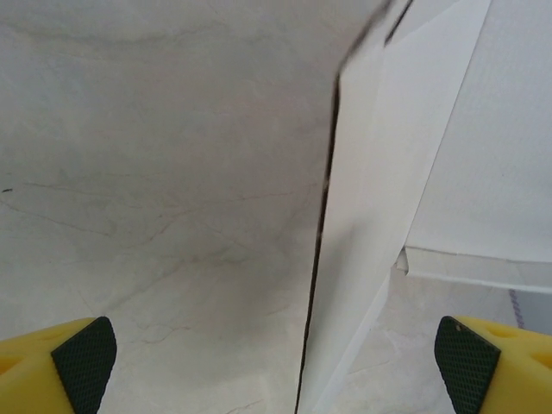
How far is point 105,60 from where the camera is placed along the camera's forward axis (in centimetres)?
24.8

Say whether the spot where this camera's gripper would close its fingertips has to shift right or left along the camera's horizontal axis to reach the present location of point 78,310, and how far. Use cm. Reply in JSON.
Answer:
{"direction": "left", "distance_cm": 11.4}

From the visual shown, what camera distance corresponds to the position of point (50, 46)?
226mm

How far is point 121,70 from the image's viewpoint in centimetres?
25.4

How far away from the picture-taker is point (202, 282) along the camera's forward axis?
25.0 centimetres

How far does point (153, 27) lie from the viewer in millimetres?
282

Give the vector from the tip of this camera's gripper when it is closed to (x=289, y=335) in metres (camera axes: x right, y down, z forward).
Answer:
(0.015, 0.073, 0.194)

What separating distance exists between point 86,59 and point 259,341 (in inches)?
9.71

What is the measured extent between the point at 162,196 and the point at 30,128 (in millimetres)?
90

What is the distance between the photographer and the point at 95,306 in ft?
0.668

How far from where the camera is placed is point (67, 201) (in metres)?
0.209

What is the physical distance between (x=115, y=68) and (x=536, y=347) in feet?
0.929

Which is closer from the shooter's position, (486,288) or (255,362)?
(255,362)

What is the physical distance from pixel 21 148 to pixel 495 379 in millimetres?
247

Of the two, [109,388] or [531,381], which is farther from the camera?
[109,388]

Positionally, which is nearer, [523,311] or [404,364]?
[404,364]

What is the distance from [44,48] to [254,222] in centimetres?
19.4

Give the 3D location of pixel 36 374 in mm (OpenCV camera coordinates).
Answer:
(-46, 33, 66)

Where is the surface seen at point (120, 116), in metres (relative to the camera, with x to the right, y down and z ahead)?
(-0.109, -0.067, 0.244)

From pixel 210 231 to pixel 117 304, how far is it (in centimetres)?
8.5

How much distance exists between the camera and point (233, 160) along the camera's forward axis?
11.71 inches

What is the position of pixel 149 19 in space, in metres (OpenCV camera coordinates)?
(-0.102, -0.158, 0.281)

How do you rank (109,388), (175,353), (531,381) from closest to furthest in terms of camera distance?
(531,381) < (109,388) < (175,353)

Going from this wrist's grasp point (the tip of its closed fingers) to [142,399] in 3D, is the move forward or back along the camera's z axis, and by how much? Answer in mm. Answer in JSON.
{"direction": "forward", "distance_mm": 113}

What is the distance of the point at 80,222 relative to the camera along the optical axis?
21.0 centimetres

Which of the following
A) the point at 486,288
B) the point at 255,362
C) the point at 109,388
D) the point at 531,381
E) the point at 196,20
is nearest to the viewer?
the point at 531,381

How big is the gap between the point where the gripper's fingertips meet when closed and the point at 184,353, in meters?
0.161
